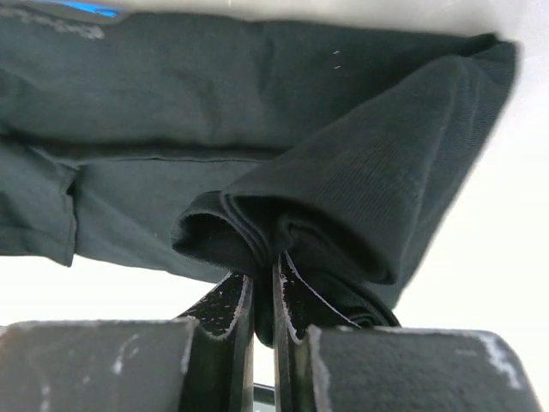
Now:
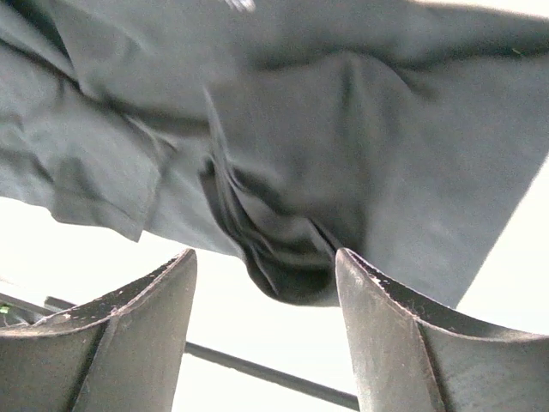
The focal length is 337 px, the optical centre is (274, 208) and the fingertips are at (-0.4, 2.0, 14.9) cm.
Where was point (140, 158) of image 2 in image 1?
[48, 184]
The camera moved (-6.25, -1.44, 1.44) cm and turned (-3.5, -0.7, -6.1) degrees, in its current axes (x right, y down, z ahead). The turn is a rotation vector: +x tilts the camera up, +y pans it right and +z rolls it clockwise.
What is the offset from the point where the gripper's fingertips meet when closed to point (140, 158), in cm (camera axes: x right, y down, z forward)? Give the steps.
Match in image 1: (48, 184)
Lens distortion: small
Corrected for the turn = (48, 184) rotated by (3.5, 0.7, 6.1) degrees = (57, 140)
Shift in x = 57 - 140 = -83 px
Pixels from centre = 57 - 274 = -217 px
Depth = (focal length · move right - pixels from centre · move ahead) / shift = (337 · (-6.25) - (-217) · 1.44) / (-83) = (-2106.25 - (-312.48)) / (-83) = -1793.77 / (-83) = 21.6 cm
Right of the camera = (x - centre x) · depth / focal length = (140 - 274) · 21.6 / 337 = -8.6 cm
Down from the camera = (y - centre y) · depth / focal length = (158 - 208) · 21.6 / 337 = -3.2 cm
Offset = (right, down, depth) - fingertips = (-8.6, -3.2, 21.6) - (-0.4, 2.0, 14.9) = (-8.2, -5.2, 6.7) cm
Would the fingertips close on that exact spot? no
